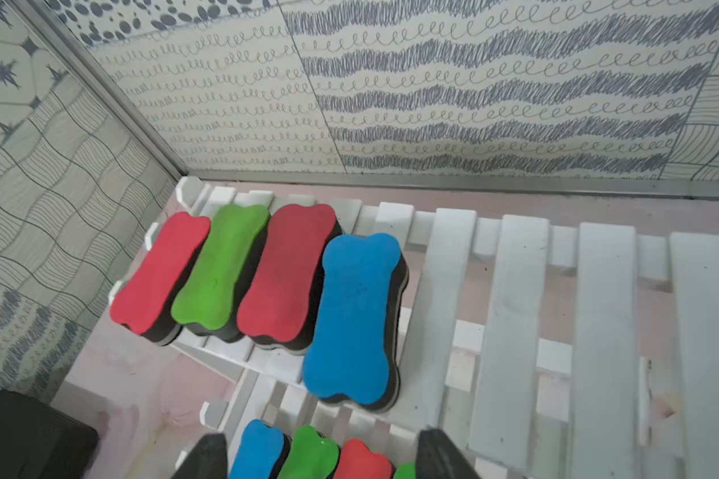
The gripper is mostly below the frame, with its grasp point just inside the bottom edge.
how far is the red eraser located at <287, 273> off the gripper centerline, left or right? Answer in inches. Answer: Left 0.6 inches.
How far in front of the tool tip does the blue eraser located at <353, 320> sit along the tool axis, ignoring sideways offset? Answer in inches. Answer: Approximately 2.7 inches.
How far to the left or right of where the gripper is pointing is the blue eraser located at <353, 320>? Answer in inches. Answer: Right 0.6 inches.
